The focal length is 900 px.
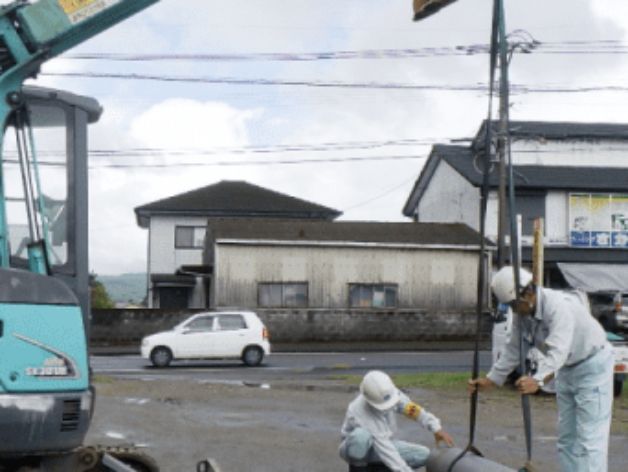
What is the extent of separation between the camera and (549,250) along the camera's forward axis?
40677mm

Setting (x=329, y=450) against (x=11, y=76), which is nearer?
(x=11, y=76)

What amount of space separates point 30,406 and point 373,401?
128 inches

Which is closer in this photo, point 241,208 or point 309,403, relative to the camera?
point 309,403

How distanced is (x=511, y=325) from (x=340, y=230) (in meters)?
31.8

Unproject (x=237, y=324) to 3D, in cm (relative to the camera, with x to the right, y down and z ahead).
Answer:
(-213, 247, 2497)

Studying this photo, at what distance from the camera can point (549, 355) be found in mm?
6805

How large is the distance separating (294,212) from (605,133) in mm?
16549

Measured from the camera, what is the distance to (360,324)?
34.7 m

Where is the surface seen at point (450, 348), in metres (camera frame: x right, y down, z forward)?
(4.84, 4.00, 32.26)

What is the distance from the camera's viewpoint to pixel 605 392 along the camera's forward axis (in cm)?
701

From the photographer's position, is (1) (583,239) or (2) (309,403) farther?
(1) (583,239)

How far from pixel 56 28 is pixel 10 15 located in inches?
13.0

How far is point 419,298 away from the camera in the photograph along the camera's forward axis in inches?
1481

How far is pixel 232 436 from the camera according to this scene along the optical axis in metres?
11.4

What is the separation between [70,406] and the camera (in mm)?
5434

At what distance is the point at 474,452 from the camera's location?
769 centimetres

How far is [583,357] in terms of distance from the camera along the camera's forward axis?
7.04 metres

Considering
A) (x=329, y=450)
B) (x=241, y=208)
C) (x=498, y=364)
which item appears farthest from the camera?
(x=241, y=208)

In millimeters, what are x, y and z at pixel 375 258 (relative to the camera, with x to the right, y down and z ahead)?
(2516, 925, 37418)

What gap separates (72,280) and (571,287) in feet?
112

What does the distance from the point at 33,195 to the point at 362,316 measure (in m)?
29.4

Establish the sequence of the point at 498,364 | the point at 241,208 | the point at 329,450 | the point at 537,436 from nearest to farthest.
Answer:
the point at 498,364, the point at 329,450, the point at 537,436, the point at 241,208
